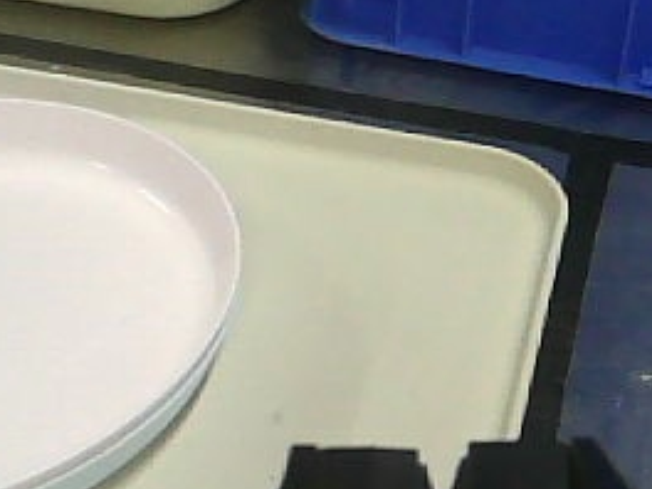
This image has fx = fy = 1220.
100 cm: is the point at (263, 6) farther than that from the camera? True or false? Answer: false
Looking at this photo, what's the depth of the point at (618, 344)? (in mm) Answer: ~374 mm
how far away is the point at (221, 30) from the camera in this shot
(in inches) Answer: ~20.7 in
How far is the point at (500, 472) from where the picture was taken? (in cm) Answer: ~10.7 cm
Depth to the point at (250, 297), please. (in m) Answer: ~0.390 m
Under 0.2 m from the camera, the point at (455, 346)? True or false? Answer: false
